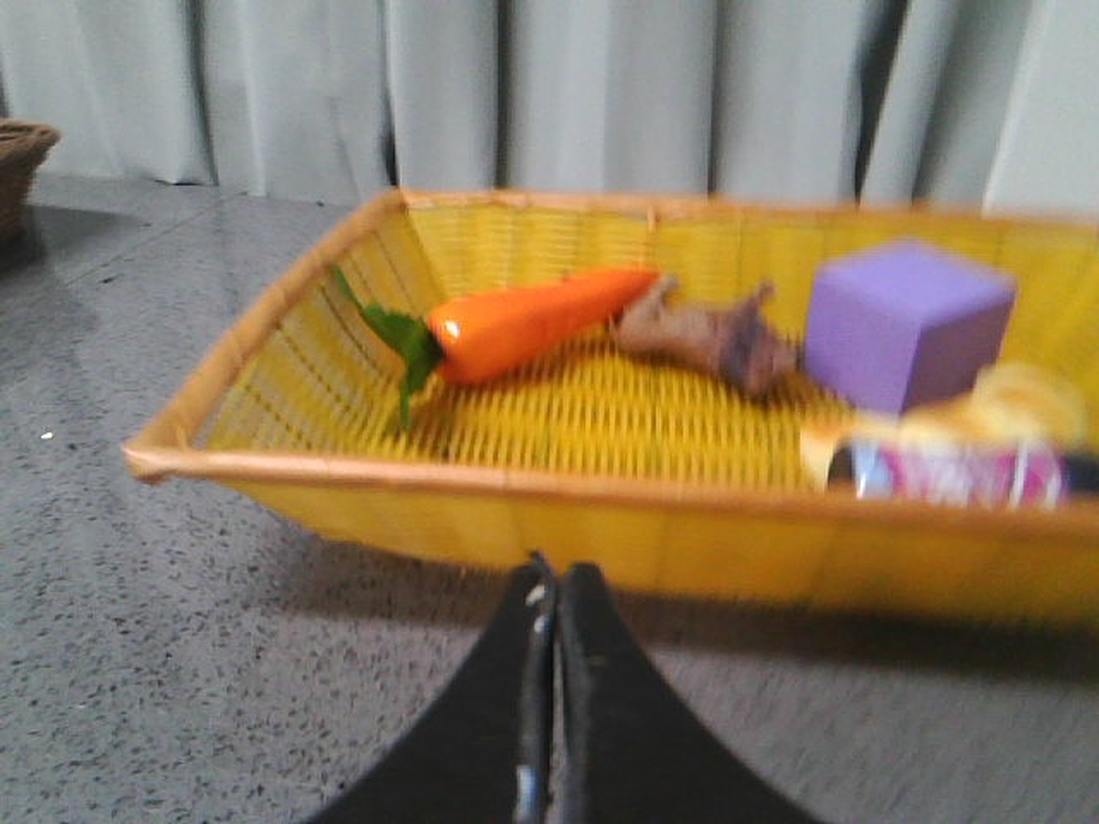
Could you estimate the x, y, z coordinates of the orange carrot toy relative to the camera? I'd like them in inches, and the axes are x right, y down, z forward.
[-1.4, -1.0, 14.7]
